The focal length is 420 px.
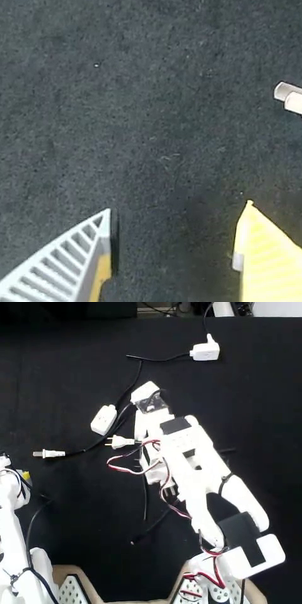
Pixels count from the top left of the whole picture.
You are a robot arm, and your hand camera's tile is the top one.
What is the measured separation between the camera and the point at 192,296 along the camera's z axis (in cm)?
15.5

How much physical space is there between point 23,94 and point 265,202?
102mm

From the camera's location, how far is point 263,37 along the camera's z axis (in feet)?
0.545

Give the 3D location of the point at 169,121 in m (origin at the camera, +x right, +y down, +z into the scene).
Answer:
(0.007, -0.011, 0.163)

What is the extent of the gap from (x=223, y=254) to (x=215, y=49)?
0.078 metres

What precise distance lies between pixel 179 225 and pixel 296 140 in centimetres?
5.4

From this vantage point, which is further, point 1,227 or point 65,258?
point 1,227

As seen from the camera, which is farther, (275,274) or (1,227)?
(1,227)

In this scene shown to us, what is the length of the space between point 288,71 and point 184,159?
5.2 cm

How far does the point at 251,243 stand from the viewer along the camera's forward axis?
0.117m

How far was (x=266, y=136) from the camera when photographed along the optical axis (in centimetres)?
16.2

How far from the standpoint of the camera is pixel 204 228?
0.158m

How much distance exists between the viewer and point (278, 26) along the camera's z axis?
166 millimetres

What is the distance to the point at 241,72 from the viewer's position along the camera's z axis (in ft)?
0.540

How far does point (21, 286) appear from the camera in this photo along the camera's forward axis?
0.095 m

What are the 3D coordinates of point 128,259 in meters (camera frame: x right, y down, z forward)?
(-0.008, 0.041, 0.157)

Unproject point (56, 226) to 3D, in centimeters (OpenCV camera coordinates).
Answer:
(-3.6, 2.9, 15.9)

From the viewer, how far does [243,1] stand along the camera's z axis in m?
0.168

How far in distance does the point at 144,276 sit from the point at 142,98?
0.222ft

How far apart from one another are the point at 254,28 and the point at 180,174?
0.209ft

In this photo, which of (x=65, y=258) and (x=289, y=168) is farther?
(x=289, y=168)
